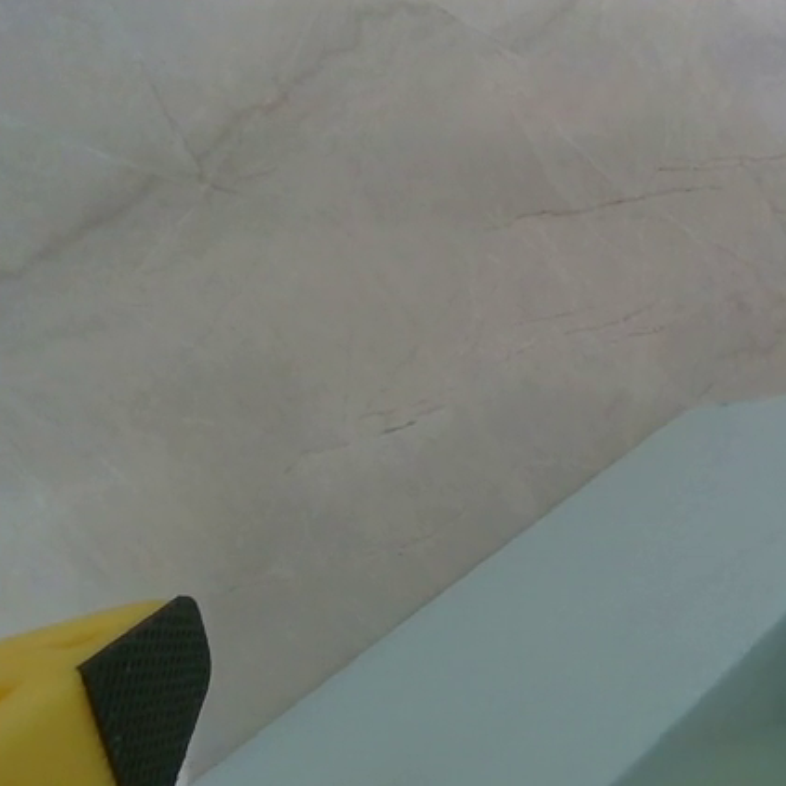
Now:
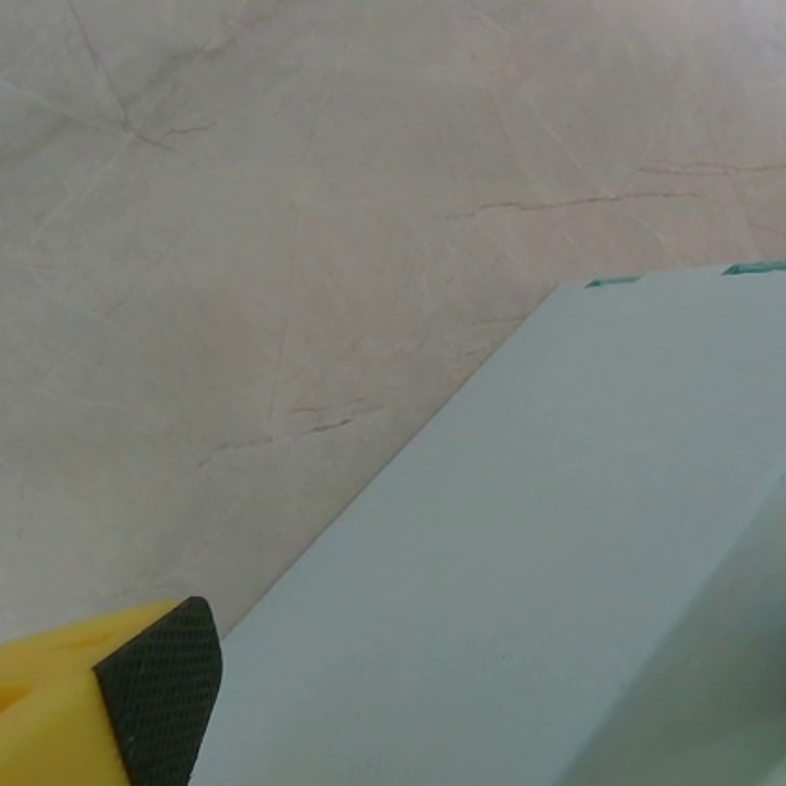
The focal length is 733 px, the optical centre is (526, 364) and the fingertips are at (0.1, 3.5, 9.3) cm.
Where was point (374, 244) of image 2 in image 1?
[423, 260]
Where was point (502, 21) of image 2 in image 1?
[519, 50]
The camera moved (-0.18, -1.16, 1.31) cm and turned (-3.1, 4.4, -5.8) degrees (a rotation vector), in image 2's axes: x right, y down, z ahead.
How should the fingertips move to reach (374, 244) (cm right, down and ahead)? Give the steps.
Match in image 1: (423, 260)
Lens distortion: small
Without the rotation = (423, 260) rotated by (3.1, -4.4, 5.8) degrees = (377, 205)
Parallax in y = 205 - 244 = -39 px
Pixels from centre = 205 - 364 = -159 px
Depth = (focal length * move down - pixels from centre * move ahead) / parallax = (733 * (-1.16) - (-159) * 1.31) / (-39) = (-850.28 - (-208.29)) / (-39) = -641.99 / (-39) = 16.5 cm
Right of the camera = (x - centre x) * depth / focal length = (374 - 526) * 16.5 / 733 = -3.4 cm
Down from the camera = (y - centre y) * depth / focal length = (244 - 364) * 16.5 / 733 = -2.7 cm
From the fingertips = (right, down, depth) - fingertips = (-3.4, -2.7, 16.5) - (0.1, 3.5, 9.3) = (-3.5, -6.2, 7.2) cm
Between the fingers? no
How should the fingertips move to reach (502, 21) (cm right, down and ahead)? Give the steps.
Match in image 1: (519, 50)
Lens distortion: small
Without the rotation = (519, 50) rotated by (3.1, -4.4, 5.8) degrees = (497, -1)
Parallax in y = -1 - 21 = -22 px
Pixels from centre = -1 - 364 = -365 px
Depth = (focal length * move down - pixels from centre * move ahead) / parallax = (733 * (-1.16) - (-365) * 1.31) / (-22) = (-850.28 - (-478.15)) / (-22) = -372.13 / (-22) = 16.9 cm
Right of the camera = (x - centre x) * depth / focal length = (502 - 526) * 16.9 / 733 = -0.6 cm
Down from the camera = (y - centre y) * depth / focal length = (21 - 364) * 16.9 / 733 = -7.9 cm
From the fingertips = (right, down, depth) - fingertips = (-0.6, -7.9, 16.9) - (0.1, 3.5, 9.3) = (-0.7, -11.4, 7.6) cm
Between the fingers? no
